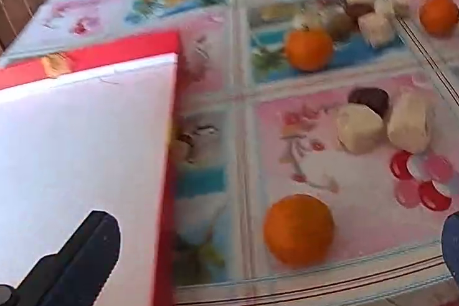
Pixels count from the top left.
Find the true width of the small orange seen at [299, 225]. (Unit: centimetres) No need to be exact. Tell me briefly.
Side to side, the width of the small orange seen at [299, 225] is about 3 cm.

